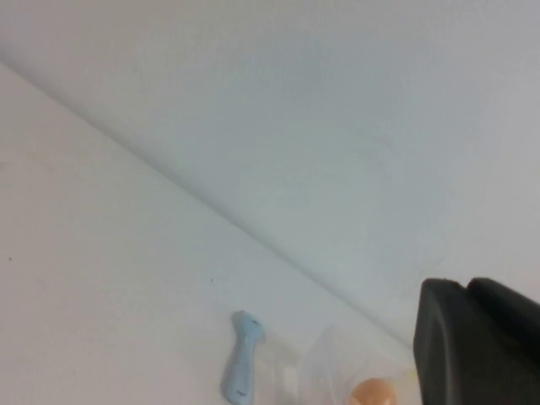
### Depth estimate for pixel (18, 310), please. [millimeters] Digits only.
355

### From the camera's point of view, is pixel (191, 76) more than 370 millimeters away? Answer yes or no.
yes

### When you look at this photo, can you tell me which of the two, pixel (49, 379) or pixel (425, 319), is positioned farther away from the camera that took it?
pixel (49, 379)

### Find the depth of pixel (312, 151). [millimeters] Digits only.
726

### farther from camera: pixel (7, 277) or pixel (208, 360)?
pixel (208, 360)

